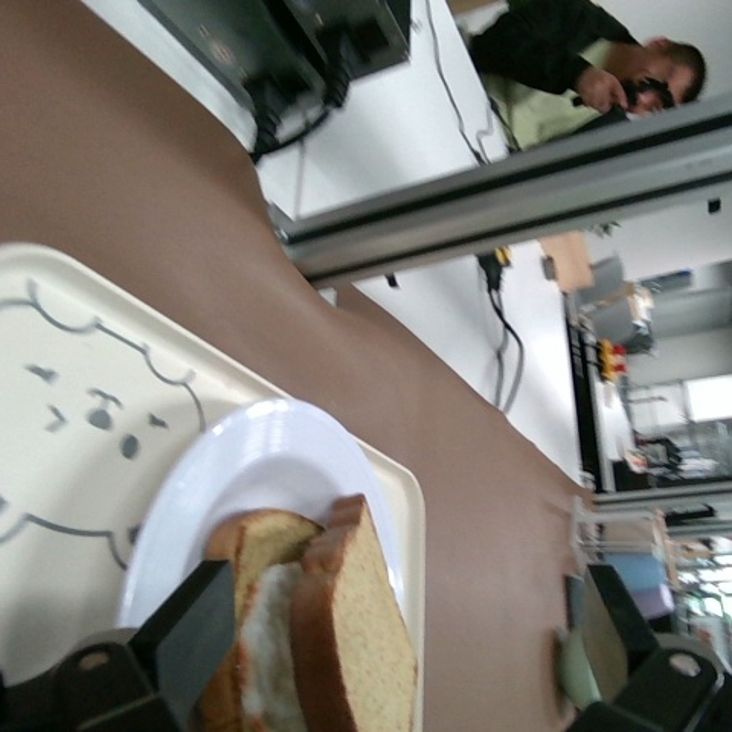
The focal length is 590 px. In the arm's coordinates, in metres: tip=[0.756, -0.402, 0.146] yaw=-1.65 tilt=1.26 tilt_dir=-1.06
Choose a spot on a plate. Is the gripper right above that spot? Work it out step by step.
Plate: at (276, 453)
Where the gripper would land: (42, 619)
Gap right in the picture ≈ 0.086 m
Gap up in the picture ≈ 0.087 m
Picture right, in the arm's axes = (cos(yaw), sin(yaw)) = (cos(-1.65), sin(-1.65)) = (-0.079, -0.997)
Picture up, in the arm's axes = (-sin(yaw), cos(yaw)) = (0.997, -0.079)
Move = gap right × picture right + gap up × picture up = 0.086 × (-0.079, -0.997) + 0.087 × (0.997, -0.079) = (0.080, -0.093) m
New position = tip + move = (0.756, -0.402) + (0.080, -0.093) = (0.836, -0.495) m
Length of the move = √(0.080² + (-0.093)²) = 0.123 m
Lined up (within 0.02 m)? 0.123 ≥ 0.02, so no
